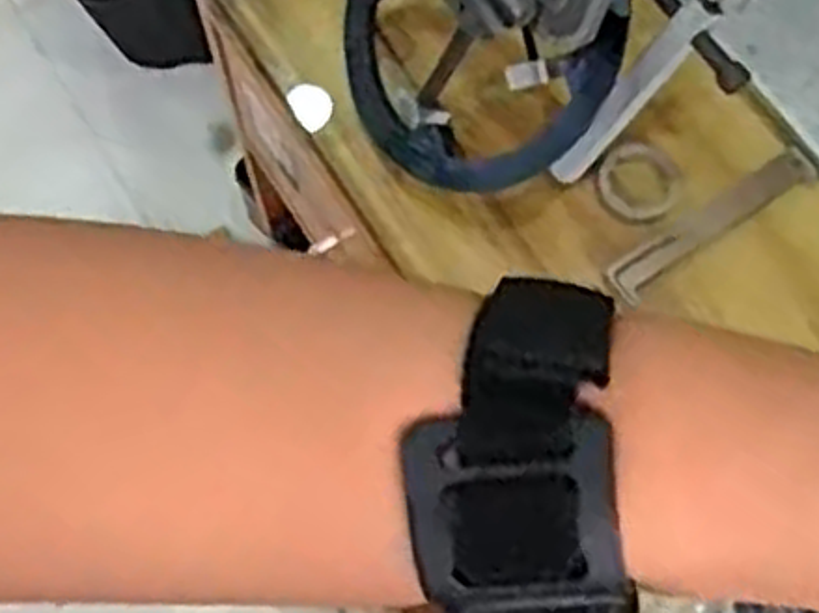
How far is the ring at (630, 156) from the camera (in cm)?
70.3
